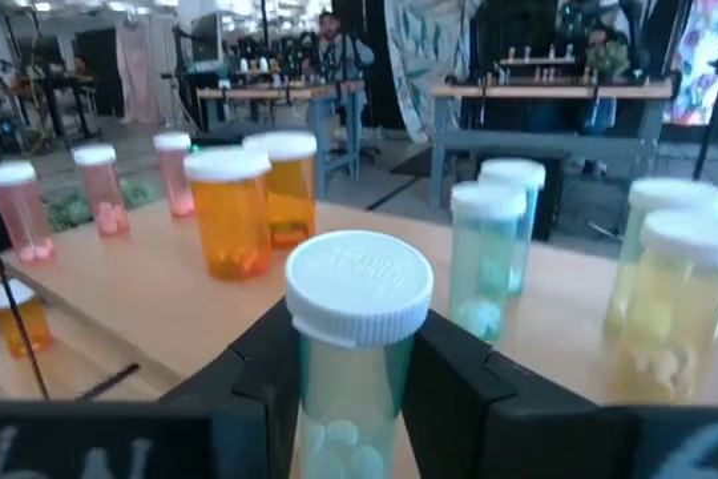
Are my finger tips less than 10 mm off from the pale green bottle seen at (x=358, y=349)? Nope.
